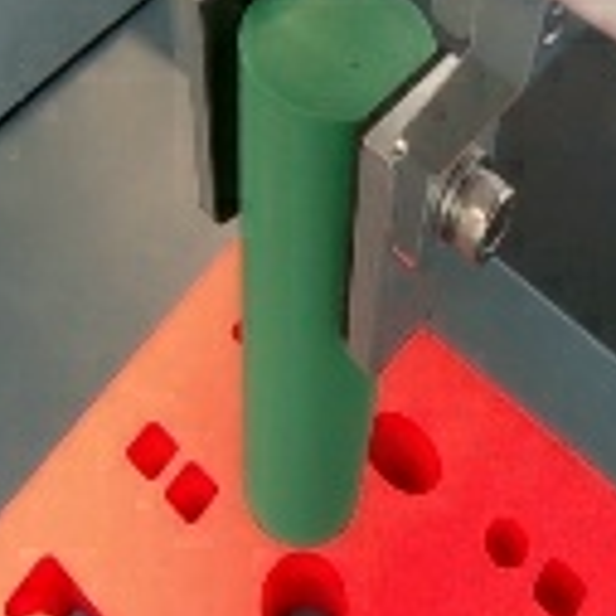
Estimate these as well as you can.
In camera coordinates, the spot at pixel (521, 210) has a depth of 0.43m.
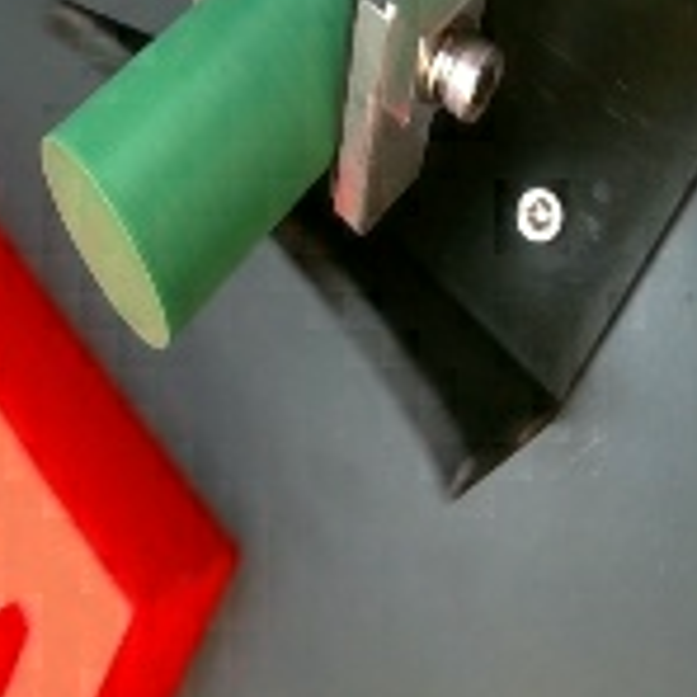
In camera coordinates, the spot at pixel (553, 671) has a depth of 0.19m.
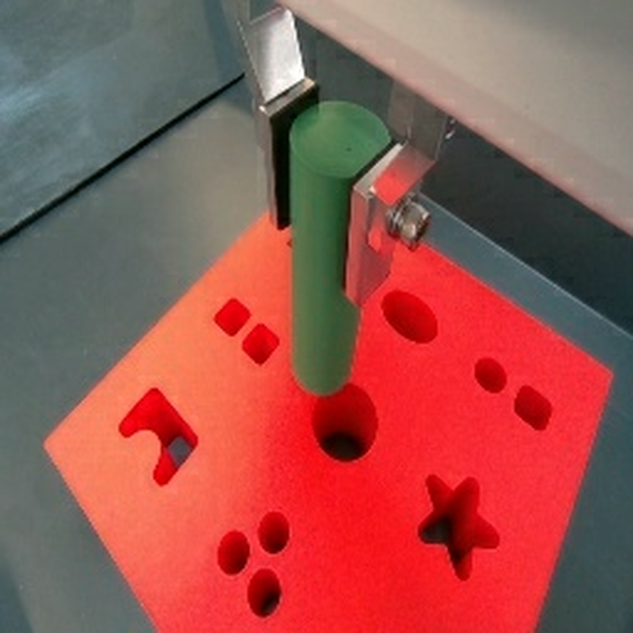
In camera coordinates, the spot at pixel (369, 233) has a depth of 0.12m.
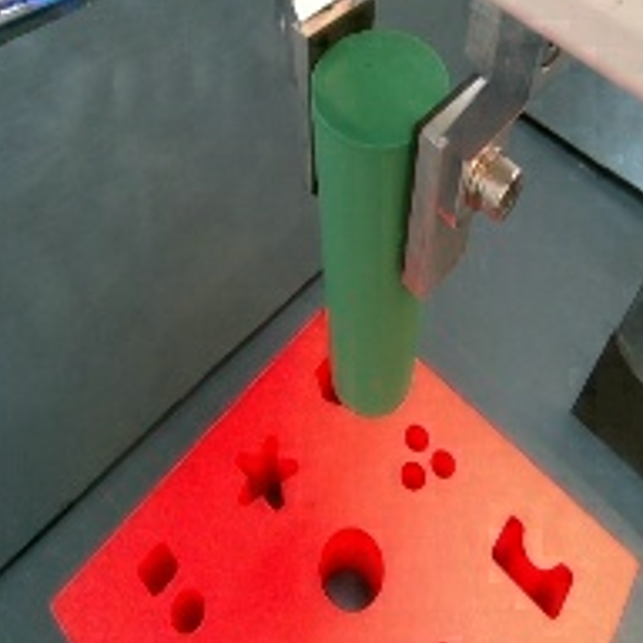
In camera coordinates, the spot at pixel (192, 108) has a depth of 0.39m.
